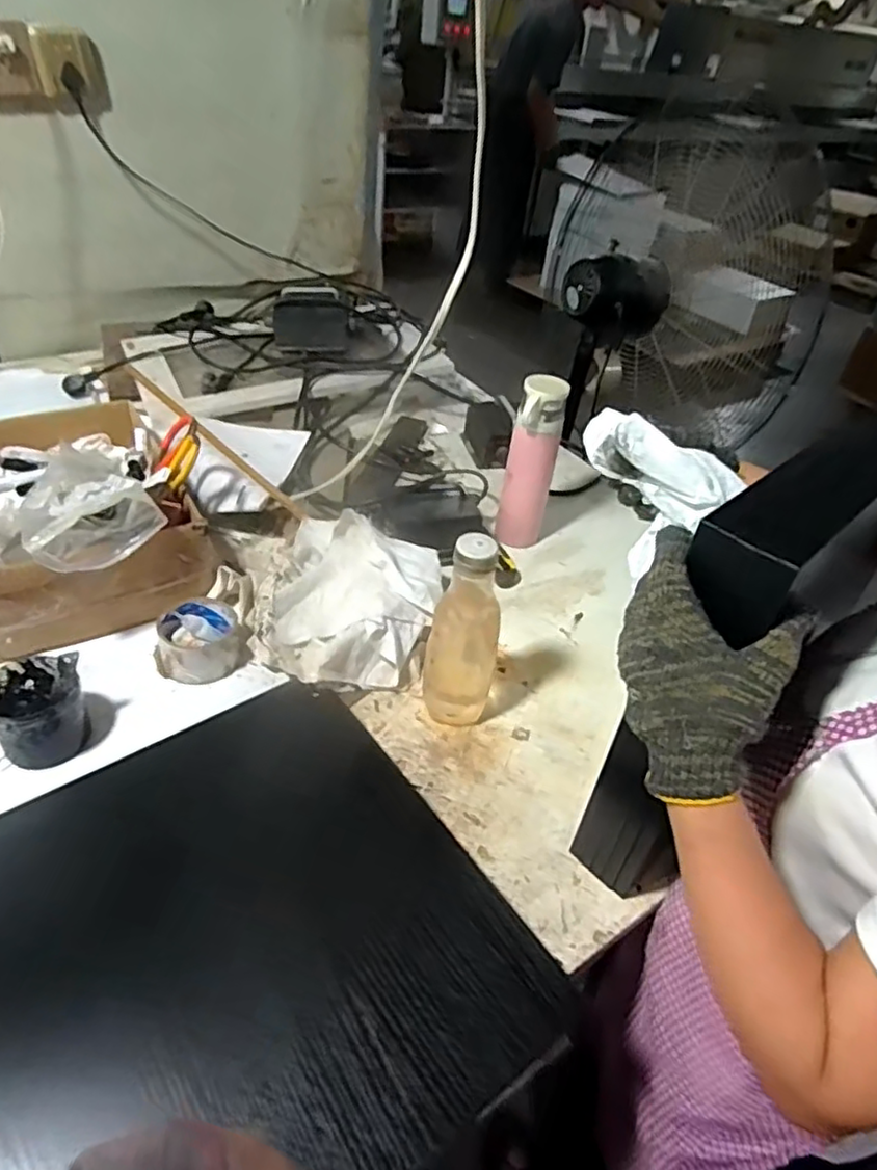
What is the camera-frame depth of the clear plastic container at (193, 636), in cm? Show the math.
Opposite edges: (156, 641), (244, 641)
Actual size across the view ~ 9.9 cm
Size in the image = 244 - 156 = 88 px
Focal length ~ 690 px
Distance = focal length * actual size / size in the image = 690 * 9.9 / 88 = 77.6 cm
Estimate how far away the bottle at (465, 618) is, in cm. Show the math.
Opposite edges: (478, 532), (450, 725)
Actual size across the view ~ 19.3 cm
Size in the image = sqrt((478 - 450)**2 + (725 - 532)**2) = 195 px
Distance = focal length * actual size / size in the image = 690 * 19.3 / 195 = 68.3 cm
